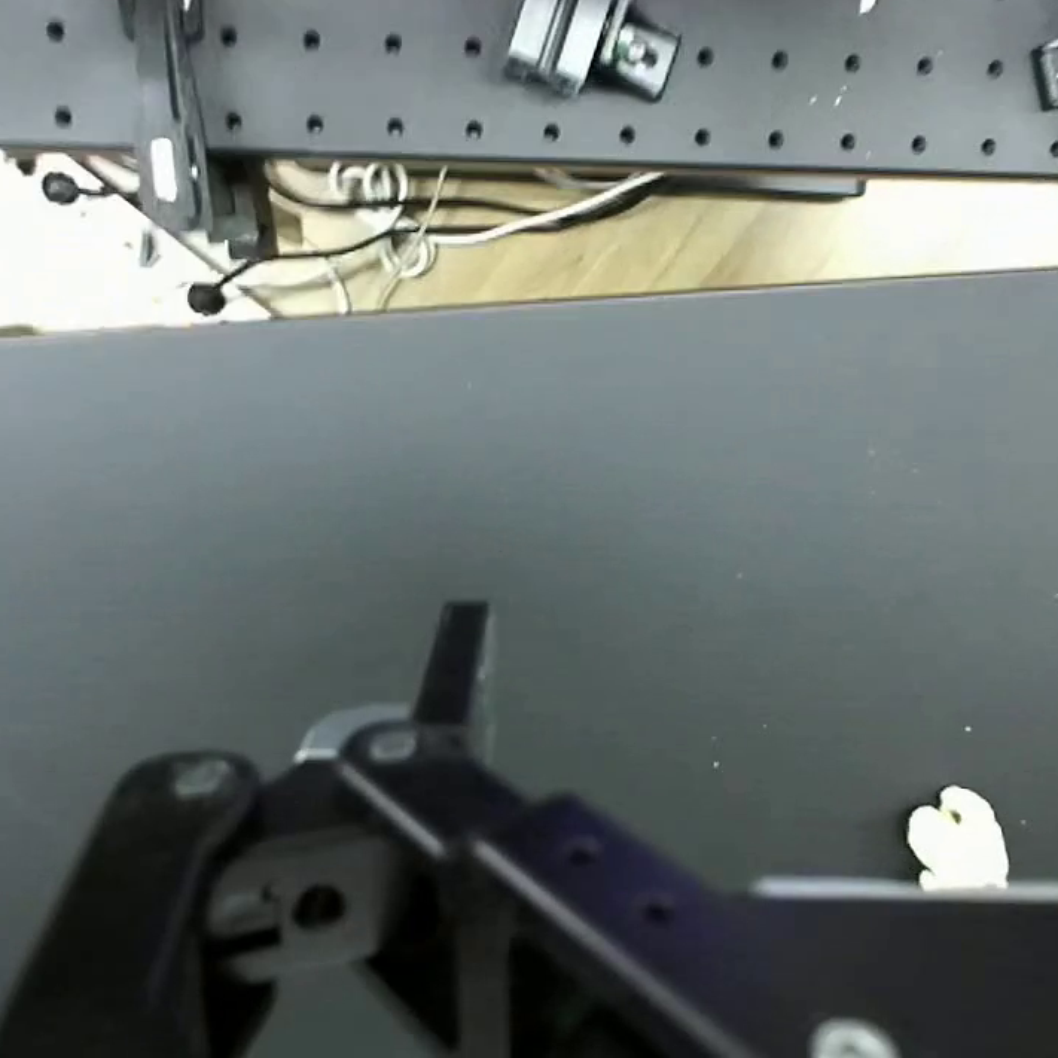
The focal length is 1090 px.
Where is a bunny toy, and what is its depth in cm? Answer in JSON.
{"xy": [956, 841], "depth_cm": 52.5}
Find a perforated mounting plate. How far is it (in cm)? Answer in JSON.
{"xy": [744, 115], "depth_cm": 44.1}
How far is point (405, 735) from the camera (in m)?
0.117
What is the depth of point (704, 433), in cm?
47.4
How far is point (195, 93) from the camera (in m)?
0.410
